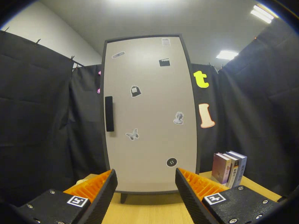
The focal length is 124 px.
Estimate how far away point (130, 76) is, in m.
0.462
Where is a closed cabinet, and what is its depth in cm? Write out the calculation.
Location: (149, 113)
Opposite edges: (104, 119), (195, 110)
Size in pixels = √((195 - 104)² + (119 - 110)²) = 91 px
Physical size ≈ 34.6 cm
Depth = focal length · physical size / size in pixels = 124 · 34.6 / 91 = 47.1 cm
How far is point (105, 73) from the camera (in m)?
0.473
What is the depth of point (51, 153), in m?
0.913
